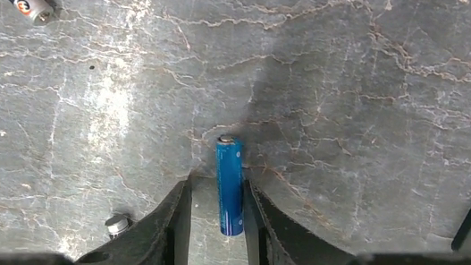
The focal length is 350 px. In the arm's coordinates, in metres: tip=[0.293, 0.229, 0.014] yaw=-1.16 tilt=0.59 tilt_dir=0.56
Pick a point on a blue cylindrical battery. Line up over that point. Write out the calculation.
Blue cylindrical battery: pixel (229, 149)
Where the gripper would land: (215, 188)
Gap right in the image ≈ 0.006 m
Gap up in the image ≈ 0.018 m
Image right, in the arm's axes = (cos(yaw), sin(yaw)) = (cos(-1.16), sin(-1.16)) = (0.399, -0.917)
Image up, in the arm's axes = (-sin(yaw), cos(yaw)) = (0.917, 0.399)
Move = gap right × image right + gap up × image up = 0.006 × (0.399, -0.917) + 0.018 × (0.917, 0.399) = (0.019, 0.002) m
Goal = tip + move = (0.293, 0.229) + (0.019, 0.002) = (0.312, 0.231) m
Length of the move = √(0.019² + 0.002²) = 0.019 m
Already lined up (within 0.02 m)? 0.019 < 0.02, so yes
